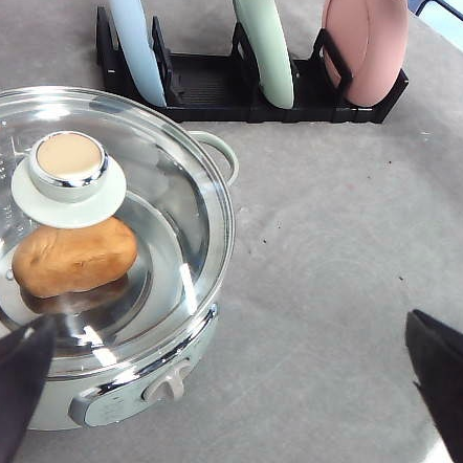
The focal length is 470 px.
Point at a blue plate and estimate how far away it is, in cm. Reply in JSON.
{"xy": [132, 28], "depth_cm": 47.3}
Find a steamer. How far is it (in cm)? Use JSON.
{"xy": [62, 264], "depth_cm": 36.2}
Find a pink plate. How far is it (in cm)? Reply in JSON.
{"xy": [370, 34], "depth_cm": 58.3}
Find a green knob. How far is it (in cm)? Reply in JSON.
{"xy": [68, 175], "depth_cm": 29.0}
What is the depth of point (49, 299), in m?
0.404
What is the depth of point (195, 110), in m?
0.614
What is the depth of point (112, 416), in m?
0.330
